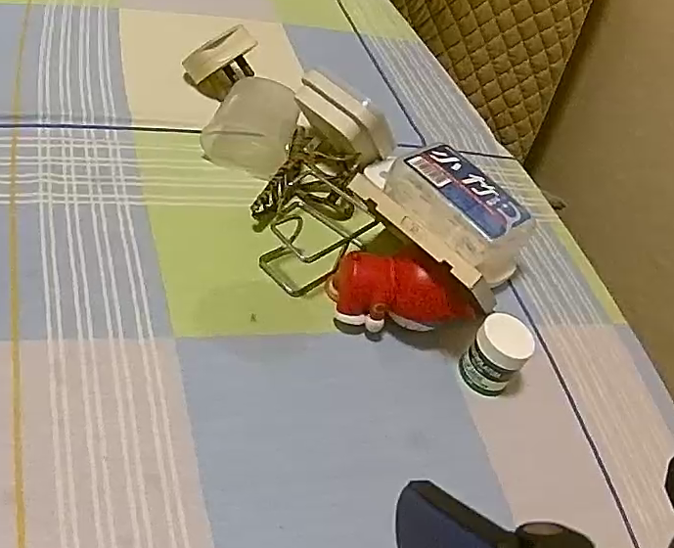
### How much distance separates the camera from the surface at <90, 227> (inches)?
It's roughly 14.7 inches from the lens.

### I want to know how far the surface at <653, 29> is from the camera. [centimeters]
I'd estimate 95.6 centimeters.

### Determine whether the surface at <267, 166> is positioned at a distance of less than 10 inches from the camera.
no

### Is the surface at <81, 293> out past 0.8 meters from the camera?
no

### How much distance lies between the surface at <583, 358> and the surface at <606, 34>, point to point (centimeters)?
Estimated: 79.1 centimeters.

